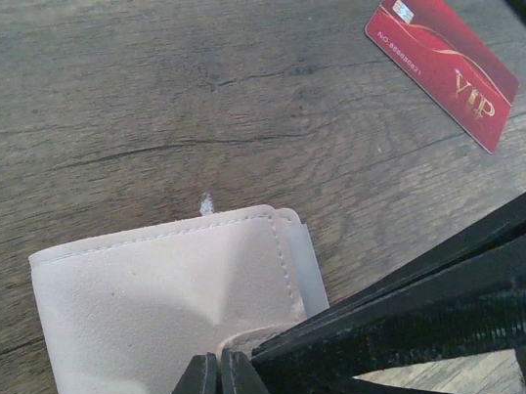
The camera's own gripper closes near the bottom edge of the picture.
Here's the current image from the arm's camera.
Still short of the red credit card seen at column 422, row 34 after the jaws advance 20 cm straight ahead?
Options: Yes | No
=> No
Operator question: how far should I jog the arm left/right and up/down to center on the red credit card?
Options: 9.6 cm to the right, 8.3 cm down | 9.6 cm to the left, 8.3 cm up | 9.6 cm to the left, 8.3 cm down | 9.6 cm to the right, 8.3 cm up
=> 9.6 cm to the right, 8.3 cm up
